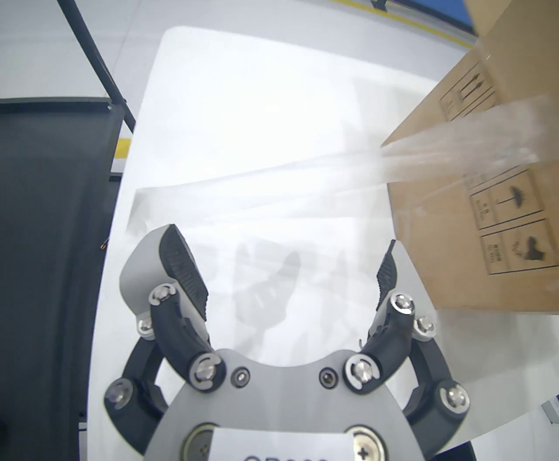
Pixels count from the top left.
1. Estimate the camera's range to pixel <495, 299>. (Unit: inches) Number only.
6.5
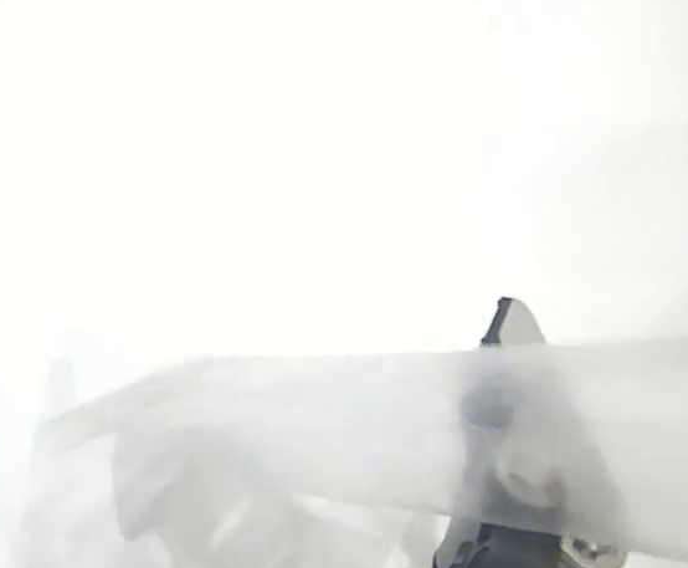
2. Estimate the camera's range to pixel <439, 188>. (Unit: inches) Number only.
8.6
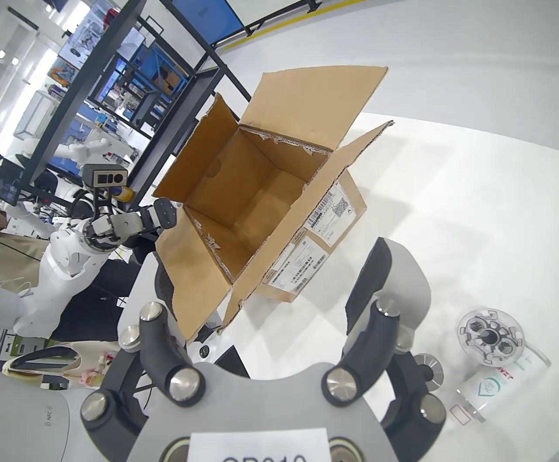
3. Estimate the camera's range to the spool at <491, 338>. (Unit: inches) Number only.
7.8
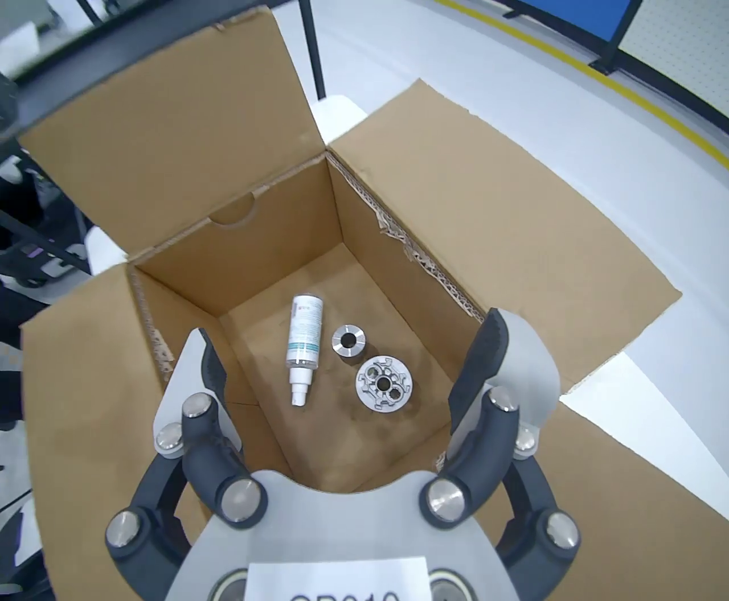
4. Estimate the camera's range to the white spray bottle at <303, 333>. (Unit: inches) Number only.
12.8
